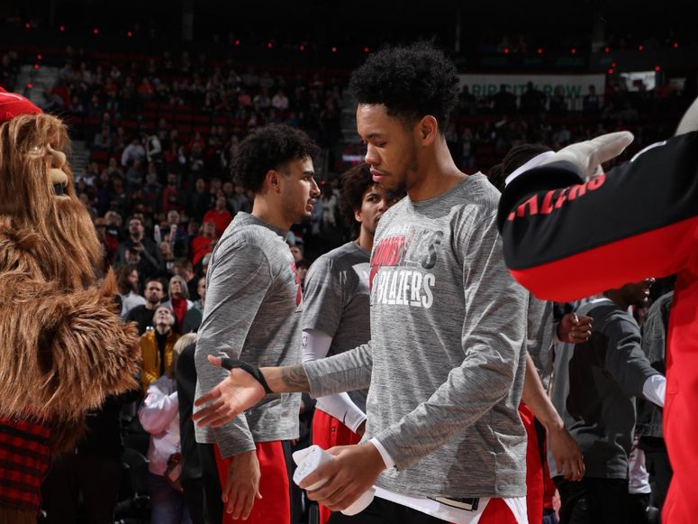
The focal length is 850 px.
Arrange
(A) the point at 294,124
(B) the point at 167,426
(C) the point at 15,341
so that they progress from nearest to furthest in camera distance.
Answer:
(C) the point at 15,341
(B) the point at 167,426
(A) the point at 294,124

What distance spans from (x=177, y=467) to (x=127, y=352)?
12.5 feet

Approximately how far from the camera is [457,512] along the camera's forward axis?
78.1 inches

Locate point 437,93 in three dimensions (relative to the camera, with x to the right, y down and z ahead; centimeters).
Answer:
(24, -45, 229)

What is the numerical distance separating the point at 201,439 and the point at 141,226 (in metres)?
8.62

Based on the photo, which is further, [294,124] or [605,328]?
[294,124]

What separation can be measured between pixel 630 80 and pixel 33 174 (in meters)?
23.7

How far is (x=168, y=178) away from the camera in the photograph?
52.1 ft

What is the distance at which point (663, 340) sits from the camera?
14.4 feet

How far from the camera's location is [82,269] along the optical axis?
186cm

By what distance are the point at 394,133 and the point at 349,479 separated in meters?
0.95

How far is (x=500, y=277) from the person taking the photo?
1953mm

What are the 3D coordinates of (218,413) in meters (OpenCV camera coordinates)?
(-0.32, 0.37, 2.06)

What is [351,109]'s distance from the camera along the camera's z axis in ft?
72.7

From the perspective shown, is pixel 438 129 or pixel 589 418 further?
pixel 589 418

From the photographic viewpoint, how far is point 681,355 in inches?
49.4

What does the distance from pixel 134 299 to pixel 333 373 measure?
22.7 ft

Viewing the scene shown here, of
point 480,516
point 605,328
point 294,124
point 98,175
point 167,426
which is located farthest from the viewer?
point 294,124

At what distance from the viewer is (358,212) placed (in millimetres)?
4122

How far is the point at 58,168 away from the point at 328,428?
6.16ft

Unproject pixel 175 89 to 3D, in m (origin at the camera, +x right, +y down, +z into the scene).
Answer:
(-4.20, -4.15, 20.48)

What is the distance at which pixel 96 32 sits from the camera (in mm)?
23741

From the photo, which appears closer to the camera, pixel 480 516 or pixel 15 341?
pixel 15 341
